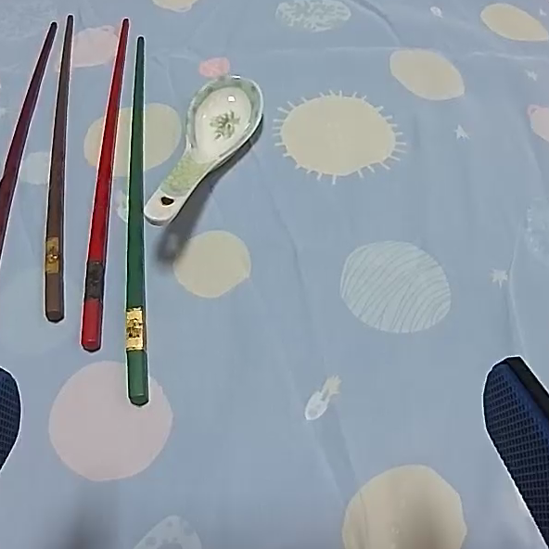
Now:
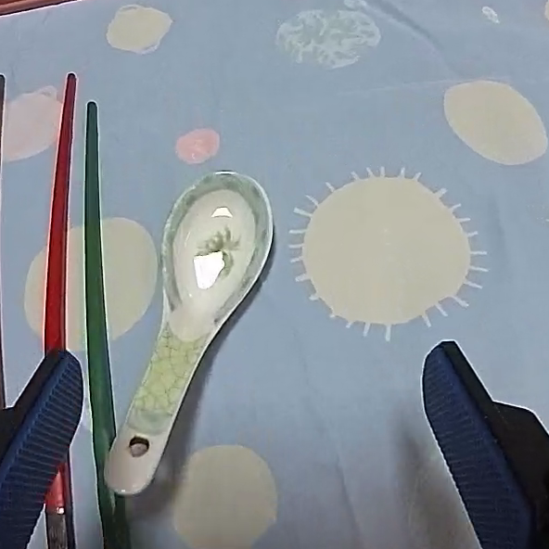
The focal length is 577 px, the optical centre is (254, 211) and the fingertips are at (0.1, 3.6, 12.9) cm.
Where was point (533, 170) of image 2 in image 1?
[449, 104]
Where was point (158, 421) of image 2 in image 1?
[179, 191]
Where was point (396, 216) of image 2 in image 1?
[347, 118]
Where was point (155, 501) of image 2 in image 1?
[165, 256]
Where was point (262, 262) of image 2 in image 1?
[253, 131]
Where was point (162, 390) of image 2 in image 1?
[183, 180]
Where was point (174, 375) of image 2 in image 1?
[192, 175]
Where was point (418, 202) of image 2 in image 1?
[363, 112]
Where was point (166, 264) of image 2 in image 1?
[190, 123]
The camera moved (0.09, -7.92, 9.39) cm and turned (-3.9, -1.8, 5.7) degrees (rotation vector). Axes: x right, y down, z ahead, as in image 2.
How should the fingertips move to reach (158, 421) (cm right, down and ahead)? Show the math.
In image 1: (179, 191)
Lens distortion: large, but it has little effect on this depth
Corrected for the turn = (179, 191) rotated by (3.9, 1.8, -5.7) degrees = (193, 158)
Shift in y = 158 - 421 = -263 px
Pixels from centre = 158 - 211 = -53 px
Depth = (focal length · move down - pixels from centre · move ahead) / shift = (577 · (-7.92) - (-53) · 9.39) / (-263) = (-4569.84 - (-497.67)) / (-263) = -4072.17 / (-263) = 15.5 cm
Right of the camera ≈ -2.8 cm
Down from the camera ≈ 6.0 cm
Offset = (right, down, depth) - fingertips = (-2.8, 6.0, 15.5) - (0.1, 3.6, 12.9) = (-2.9, 2.4, 2.6) cm
Between the fingers? no
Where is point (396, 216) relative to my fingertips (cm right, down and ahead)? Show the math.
In image 1: (347, 118)
Lens distortion: small
Corrected for the turn = (347, 118) rotated by (3.9, 1.8, -5.7) degrees = (355, 67)
Shift in y = 67 - 216 = -149 px
Pixels from centre = 67 - 211 = -144 px
Depth = (focal length · move down - pixels from centre · move ahead) / shift = (577 · (-7.92) - (-144) · 9.39) / (-149) = (-4569.84 - (-1352.16)) / (-149) = -3217.68 / (-149) = 21.6 cm
Right of the camera = (x - centre x) · depth / focal length = (396 - 254) · 21.6 / 577 = 5.3 cm
Down from the camera = (y - centre y) · depth / focal length = (216 - 211) · 21.6 / 577 = 0.2 cm
Offset = (right, down, depth) - fingertips = (5.3, 0.2, 21.6) - (0.1, 3.6, 12.9) = (5.2, -3.4, 8.7) cm
Between the fingers? no
